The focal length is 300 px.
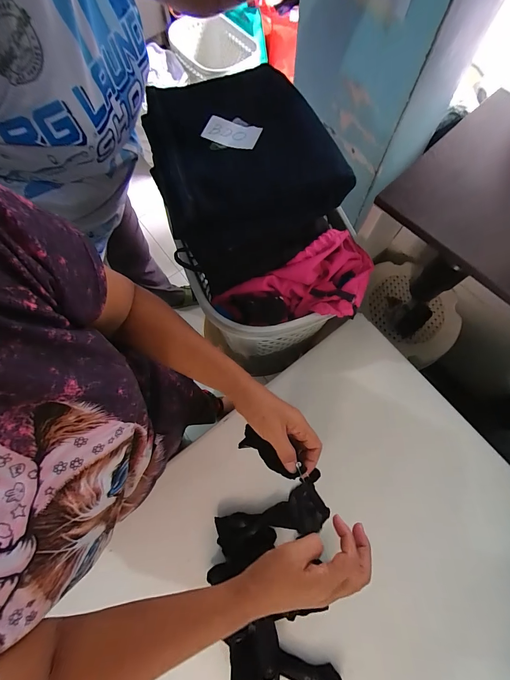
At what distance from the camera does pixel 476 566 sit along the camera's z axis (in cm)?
54.6

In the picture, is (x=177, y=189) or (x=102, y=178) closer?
(x=177, y=189)

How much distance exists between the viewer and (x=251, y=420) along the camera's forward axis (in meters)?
0.339

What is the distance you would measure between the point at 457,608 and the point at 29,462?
717mm

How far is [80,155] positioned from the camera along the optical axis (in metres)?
0.369

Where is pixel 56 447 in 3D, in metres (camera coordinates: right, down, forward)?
(-0.165, 0.089, 0.251)

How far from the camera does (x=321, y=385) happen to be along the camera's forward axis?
0.603m

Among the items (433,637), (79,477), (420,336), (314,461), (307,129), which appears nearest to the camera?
(79,477)

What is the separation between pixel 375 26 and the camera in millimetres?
492

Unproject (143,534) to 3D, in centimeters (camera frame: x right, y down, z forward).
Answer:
(-19.3, 33.8, 52.3)

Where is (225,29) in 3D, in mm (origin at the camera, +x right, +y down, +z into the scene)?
(-132, -1392, 1353)

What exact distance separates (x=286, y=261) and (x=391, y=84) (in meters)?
0.365

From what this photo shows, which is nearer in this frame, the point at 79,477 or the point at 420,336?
the point at 79,477

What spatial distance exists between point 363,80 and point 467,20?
16.1 centimetres

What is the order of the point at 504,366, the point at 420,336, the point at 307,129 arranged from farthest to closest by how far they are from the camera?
1. the point at 504,366
2. the point at 420,336
3. the point at 307,129

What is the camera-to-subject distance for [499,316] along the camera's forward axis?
0.896 metres

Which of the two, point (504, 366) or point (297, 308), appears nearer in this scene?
point (297, 308)

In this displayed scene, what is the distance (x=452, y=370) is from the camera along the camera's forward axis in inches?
42.50

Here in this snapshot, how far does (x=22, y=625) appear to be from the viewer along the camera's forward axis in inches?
9.12

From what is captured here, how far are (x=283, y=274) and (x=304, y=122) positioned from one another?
213mm

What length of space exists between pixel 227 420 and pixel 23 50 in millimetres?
551

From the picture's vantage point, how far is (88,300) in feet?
0.857

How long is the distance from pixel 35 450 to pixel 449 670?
72.4 cm
